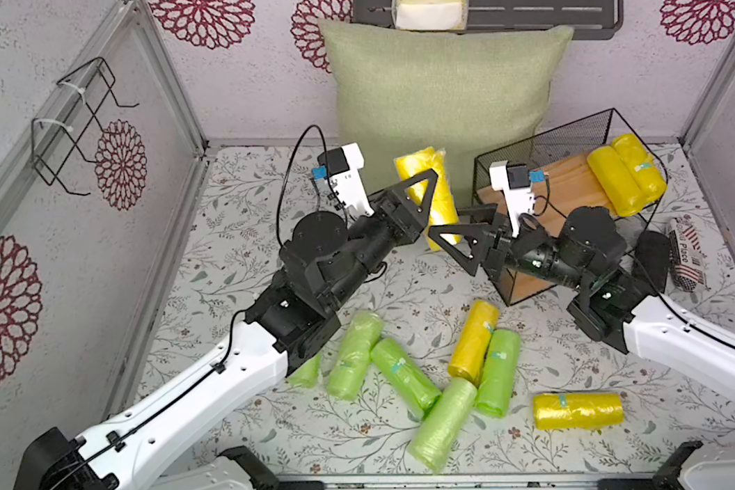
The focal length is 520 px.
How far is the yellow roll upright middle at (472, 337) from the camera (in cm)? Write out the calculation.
Endpoints: (460, 374), (485, 300)
Real size ≈ 13.5 cm
Size in the image = √((485 - 460)² + (374 - 300)²) = 78 px
Depth = focal length × real size / size in the image = 520 × 13.5 / 78 = 90.0 cm
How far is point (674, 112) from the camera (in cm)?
122.8
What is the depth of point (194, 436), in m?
0.47
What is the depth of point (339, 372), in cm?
85.4
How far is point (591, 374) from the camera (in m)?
0.89
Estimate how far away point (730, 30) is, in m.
1.06
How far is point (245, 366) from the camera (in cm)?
49.9
